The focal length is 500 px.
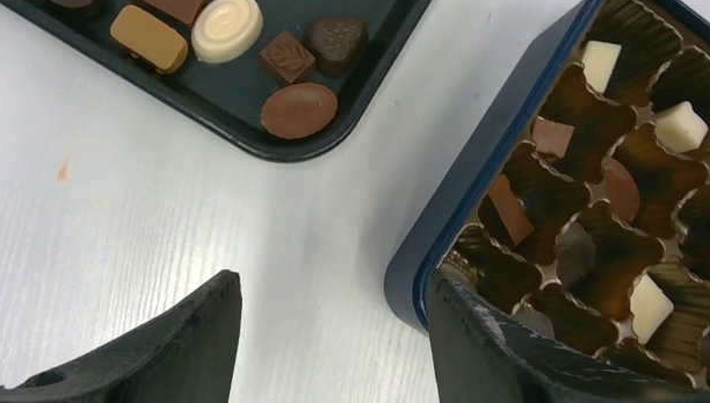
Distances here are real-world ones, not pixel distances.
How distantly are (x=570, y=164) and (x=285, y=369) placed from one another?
168 millimetres

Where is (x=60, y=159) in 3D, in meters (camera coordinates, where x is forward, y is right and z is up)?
(0.232, -0.139, 0.020)

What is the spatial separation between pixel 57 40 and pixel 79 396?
0.762 ft

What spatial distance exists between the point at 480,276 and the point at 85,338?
18.9 cm

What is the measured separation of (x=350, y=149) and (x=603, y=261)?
0.137m

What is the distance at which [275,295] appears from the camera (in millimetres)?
243

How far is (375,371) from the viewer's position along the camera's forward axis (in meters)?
0.247

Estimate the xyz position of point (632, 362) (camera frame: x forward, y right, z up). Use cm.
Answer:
(23.6, 13.1, -7.6)

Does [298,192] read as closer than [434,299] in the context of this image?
No

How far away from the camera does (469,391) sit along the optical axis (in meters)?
0.101

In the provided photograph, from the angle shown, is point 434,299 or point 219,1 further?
point 219,1

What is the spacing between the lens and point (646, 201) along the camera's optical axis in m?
0.255

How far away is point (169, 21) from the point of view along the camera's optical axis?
23.6cm

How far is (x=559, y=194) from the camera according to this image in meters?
0.234

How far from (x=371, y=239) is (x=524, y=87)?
10.1 cm

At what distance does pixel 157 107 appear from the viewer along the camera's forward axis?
0.795 ft

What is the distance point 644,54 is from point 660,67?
12 millimetres

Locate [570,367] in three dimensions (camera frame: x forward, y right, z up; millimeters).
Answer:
(80, 34, -27)

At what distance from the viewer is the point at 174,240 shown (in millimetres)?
238

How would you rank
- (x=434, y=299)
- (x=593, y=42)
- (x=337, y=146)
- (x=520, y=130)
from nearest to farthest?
(x=434, y=299) → (x=520, y=130) → (x=337, y=146) → (x=593, y=42)

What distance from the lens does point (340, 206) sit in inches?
9.95

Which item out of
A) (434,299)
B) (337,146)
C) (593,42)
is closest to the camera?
(434,299)
